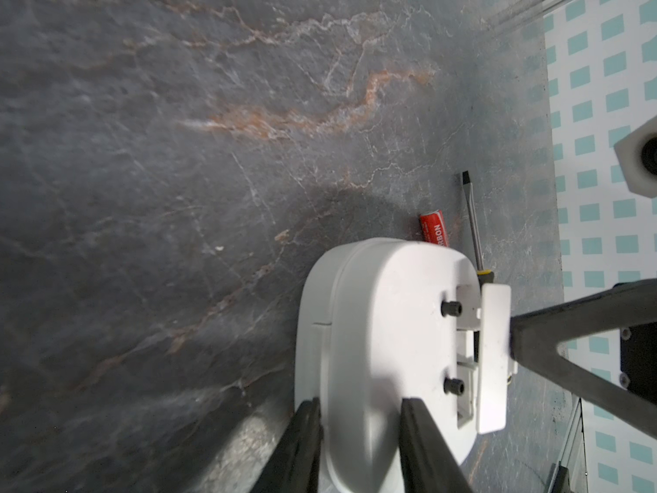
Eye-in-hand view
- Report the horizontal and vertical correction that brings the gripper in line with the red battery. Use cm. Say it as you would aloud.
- Right: five centimetres; up: two centimetres.
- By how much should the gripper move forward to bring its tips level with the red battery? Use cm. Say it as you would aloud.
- Eleven centimetres.
